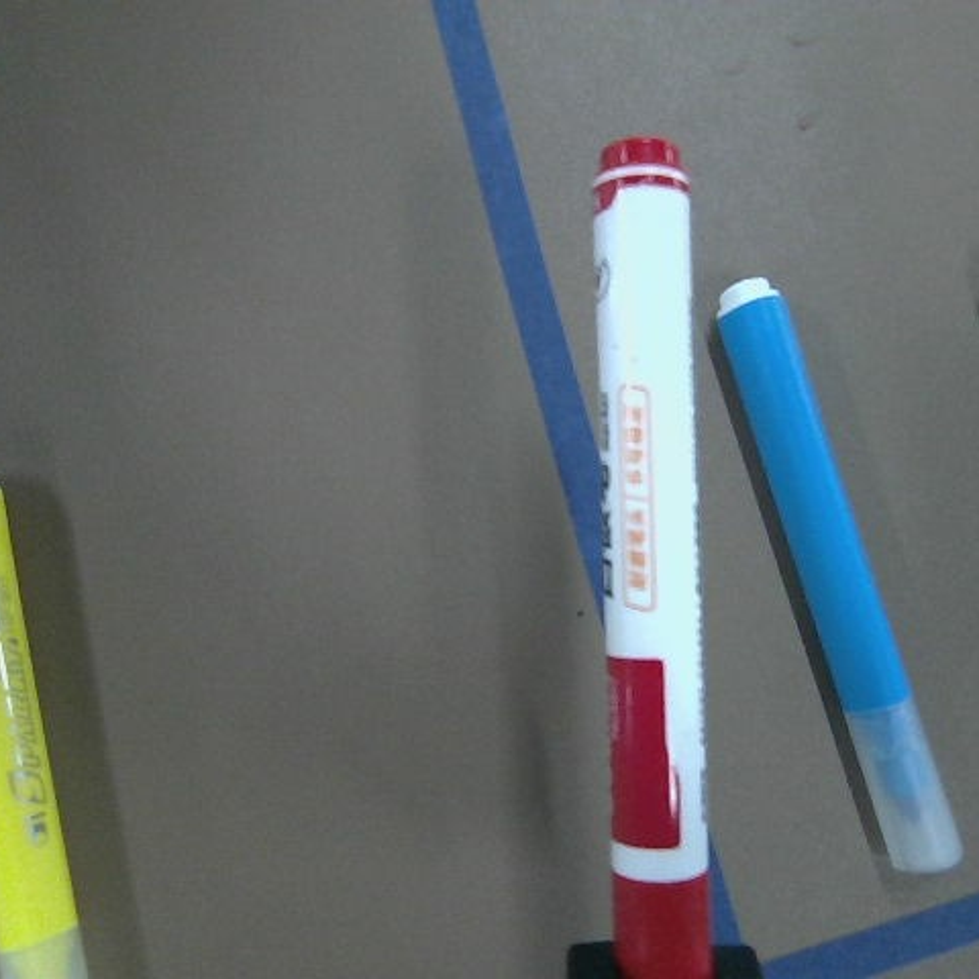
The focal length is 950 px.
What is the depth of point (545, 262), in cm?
22.0
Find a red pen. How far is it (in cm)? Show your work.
Position in the image: (645, 612)
Edge pixels: (607, 559), (698, 556)
Size in pixels = sqrt((698 - 607)**2 + (559 - 556)**2) = 91 px
Real size ~ 1.3 cm
Depth = focal length * real size / size in pixels = 950 * 1.3 / 91 = 13.6 cm
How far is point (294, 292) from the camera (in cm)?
21.5
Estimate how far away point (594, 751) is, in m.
0.208
